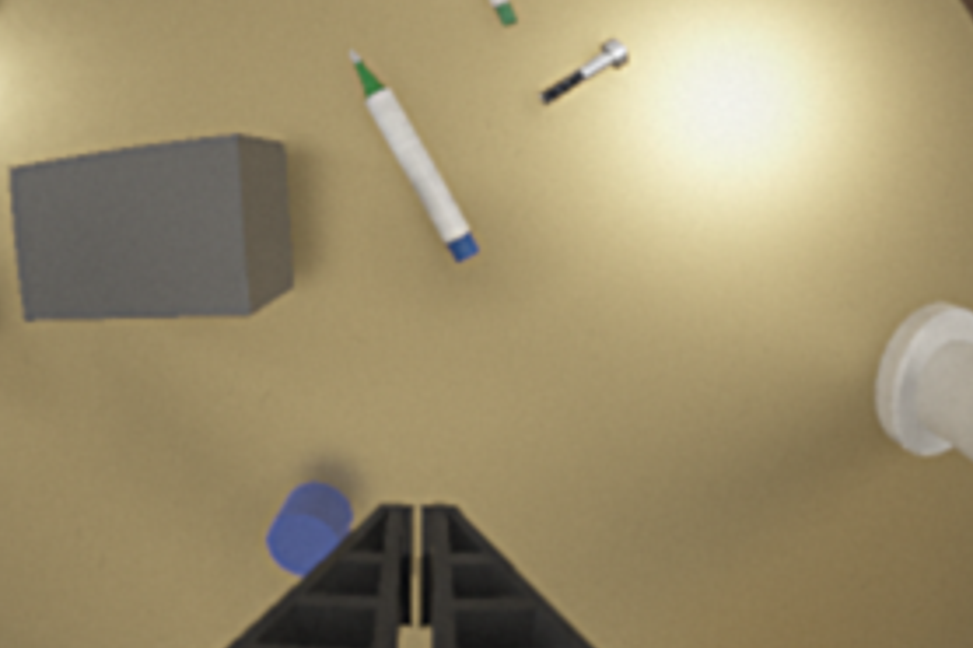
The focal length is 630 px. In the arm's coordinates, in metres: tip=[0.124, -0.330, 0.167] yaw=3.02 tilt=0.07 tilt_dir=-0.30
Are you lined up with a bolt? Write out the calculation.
Bolt: at (589, 71)
Where the gripper would land: (449, 315)
Error right in the image ~ 0.064 m
Error up in the image ~ 0.120 m
Image right, in the arm's axes = (cos(yaw), sin(yaw)) = (cos(3.02), sin(3.02)) = (-0.993, 0.121)
Image up, in the arm's axes = (-sin(yaw), cos(yaw)) = (-0.121, -0.993)
Move = error right * image right + error up * image up = 0.064 * (-0.993, 0.121) + 0.120 * (-0.121, -0.993) = (-0.078, -0.111) m
New position = tip + move = (0.124, -0.330) + (-0.078, -0.111) = (0.046, -0.441) m
Distance to move = sqrt((-0.078)**2 + (-0.111)**2) = 0.136 m
Lined up (within 0.02 m)? 0.136 >= 0.02, so no
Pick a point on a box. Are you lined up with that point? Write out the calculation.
Box: at (155, 229)
Where the gripper would land: (449, 315)
Error right in the image ~ -0.119 m
Error up in the image ~ 0.048 m
Image right, in the arm's axes = (cos(yaw), sin(yaw)) = (cos(3.02), sin(3.02)) = (-0.993, 0.121)
Image up, in the arm's axes = (-sin(yaw), cos(yaw)) = (-0.121, -0.993)
Move = error right * image right + error up * image up = -0.119 * (-0.993, 0.121) + 0.048 * (-0.121, -0.993) = (0.112, -0.062) m
New position = tip + move = (0.124, -0.330) + (0.112, -0.062) = (0.236, -0.392) m
Distance to move = sqrt(0.112**2 + (-0.062)**2) = 0.128 m
Lined up (within 0.02 m)? 0.128 >= 0.02, so no
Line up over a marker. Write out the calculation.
Marker: at (418, 166)
Where the gripper would land: (449, 315)
Error right in the image ~ -0.015 m
Error up in the image ~ 0.073 m
Image right, in the arm's axes = (cos(yaw), sin(yaw)) = (cos(3.02), sin(3.02)) = (-0.993, 0.121)
Image up, in the arm's axes = (-sin(yaw), cos(yaw)) = (-0.121, -0.993)
Move = error right * image right + error up * image up = -0.015 * (-0.993, 0.121) + 0.073 * (-0.121, -0.993) = (0.006, -0.074) m
New position = tip + move = (0.124, -0.330) + (0.006, -0.074) = (0.130, -0.404) m
Distance to move = sqrt(0.006**2 + (-0.074)**2) = 0.074 m
Lined up before moving (within 0.02 m)? 0.074 >= 0.02, so no
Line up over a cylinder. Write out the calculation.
Cylinder: at (309, 527)
Where the gripper would land: (449, 315)
Error right in the image ~ -0.066 m
Error up in the image ~ -0.104 m
Image right, in the arm's axes = (cos(yaw), sin(yaw)) = (cos(3.02), sin(3.02)) = (-0.993, 0.121)
Image up, in the arm's axes = (-sin(yaw), cos(yaw)) = (-0.121, -0.993)
Move = error right * image right + error up * image up = -0.066 * (-0.993, 0.121) + (-0.104) * (-0.121, -0.993) = (0.078, 0.095) m
New position = tip + move = (0.124, -0.330) + (0.078, 0.095) = (0.202, -0.235) m
Distance to move = sqrt(0.078**2 + 0.095**2) = 0.123 m
Lined up before moving (within 0.02 m)? 0.123 >= 0.02, so no
